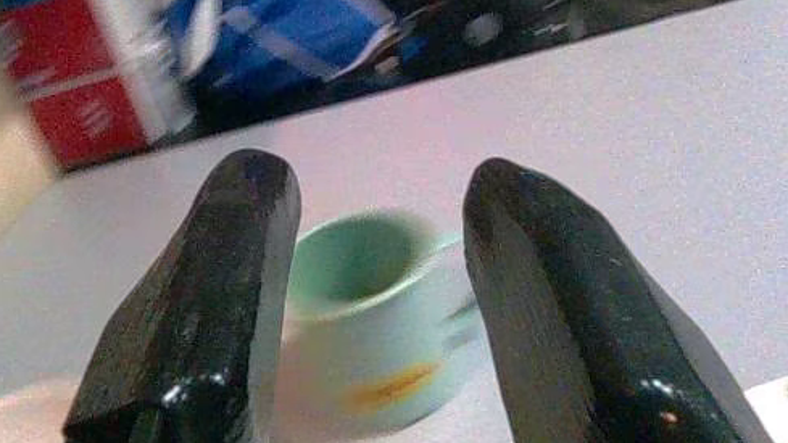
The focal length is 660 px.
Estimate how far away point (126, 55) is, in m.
0.773
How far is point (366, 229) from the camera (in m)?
0.336
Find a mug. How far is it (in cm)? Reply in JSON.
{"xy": [384, 324], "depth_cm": 28.4}
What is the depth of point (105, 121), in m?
0.797
